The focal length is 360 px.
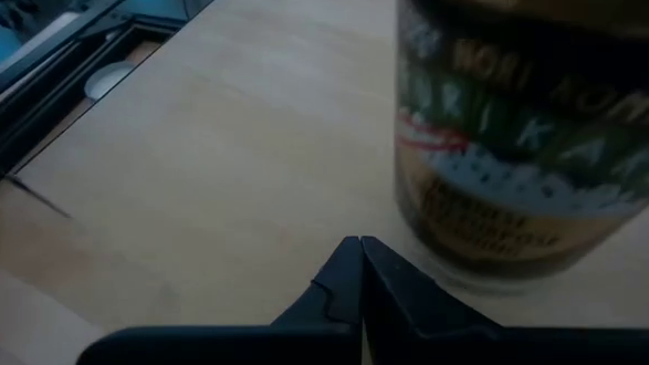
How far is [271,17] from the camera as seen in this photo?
0.21 meters

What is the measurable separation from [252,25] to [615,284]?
20.3cm

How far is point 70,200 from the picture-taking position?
0.500ft

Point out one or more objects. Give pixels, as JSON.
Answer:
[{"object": "dark-labelled jar", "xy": [533, 143]}]

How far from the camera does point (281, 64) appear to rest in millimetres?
183

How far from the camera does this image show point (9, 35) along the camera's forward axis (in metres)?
2.34

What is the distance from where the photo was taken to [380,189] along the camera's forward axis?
0.13 m

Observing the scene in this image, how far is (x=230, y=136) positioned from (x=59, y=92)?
0.39 m

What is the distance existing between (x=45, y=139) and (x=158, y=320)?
0.902ft

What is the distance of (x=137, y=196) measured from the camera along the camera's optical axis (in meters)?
0.15

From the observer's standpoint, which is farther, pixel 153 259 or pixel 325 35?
pixel 325 35

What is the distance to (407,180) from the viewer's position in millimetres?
87

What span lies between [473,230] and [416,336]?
31 mm

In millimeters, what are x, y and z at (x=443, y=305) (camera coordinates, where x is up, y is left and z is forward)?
(-22, -21, 63)

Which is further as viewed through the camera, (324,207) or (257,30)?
(257,30)

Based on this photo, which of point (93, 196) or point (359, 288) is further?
point (93, 196)

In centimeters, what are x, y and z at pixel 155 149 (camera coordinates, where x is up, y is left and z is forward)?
(1.5, 7.6, 16.2)

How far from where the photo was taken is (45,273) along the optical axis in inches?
12.06
